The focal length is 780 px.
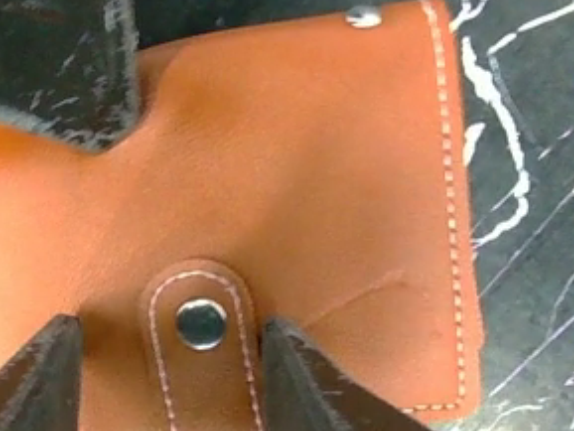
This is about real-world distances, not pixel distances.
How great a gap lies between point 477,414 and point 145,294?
75mm

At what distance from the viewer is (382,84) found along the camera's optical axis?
0.151 metres

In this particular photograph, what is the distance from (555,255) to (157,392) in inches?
3.38

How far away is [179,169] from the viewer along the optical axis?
14.7 cm

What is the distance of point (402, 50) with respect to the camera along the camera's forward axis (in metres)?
0.151

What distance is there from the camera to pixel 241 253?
149 mm

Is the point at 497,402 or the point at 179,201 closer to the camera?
the point at 179,201

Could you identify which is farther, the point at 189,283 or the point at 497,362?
the point at 497,362

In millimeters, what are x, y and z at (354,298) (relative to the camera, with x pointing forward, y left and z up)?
(153, -13, -16)

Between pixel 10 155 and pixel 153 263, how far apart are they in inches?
1.34

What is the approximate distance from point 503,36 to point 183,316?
0.085 metres

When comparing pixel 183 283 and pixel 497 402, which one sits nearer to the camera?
pixel 183 283

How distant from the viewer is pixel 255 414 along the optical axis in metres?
0.150

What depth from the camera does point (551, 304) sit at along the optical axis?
0.553 feet

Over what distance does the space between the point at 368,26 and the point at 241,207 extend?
0.136ft

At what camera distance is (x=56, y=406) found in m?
0.107

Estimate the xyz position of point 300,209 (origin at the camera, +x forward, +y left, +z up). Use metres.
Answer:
(0.150, -0.002, 0.001)

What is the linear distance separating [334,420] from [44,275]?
0.073m

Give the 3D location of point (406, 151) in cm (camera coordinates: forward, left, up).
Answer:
(15.3, -2.2, 1.2)

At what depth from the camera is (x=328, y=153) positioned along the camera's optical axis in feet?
0.493

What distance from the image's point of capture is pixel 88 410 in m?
0.148
